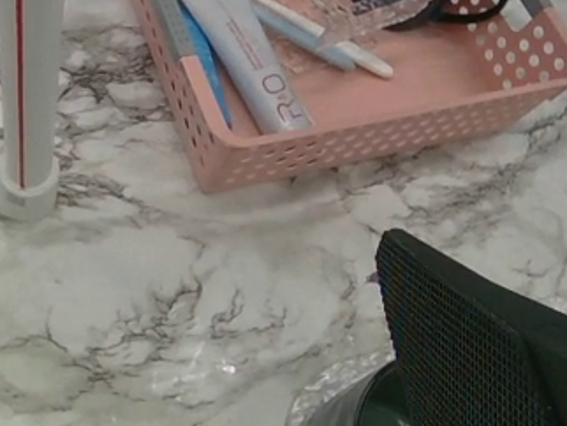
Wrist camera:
- Suppose a check flags an error unless the white toothpaste tube sits right of the gripper from the camera's view. Would the check pass?
[A] no [B] yes
- [B] yes
- If the gripper sweeps from the far right of the camera view to the far left, does it pass the white toothpaste tube after or before passing its current position?
[A] before [B] after
- [A] before
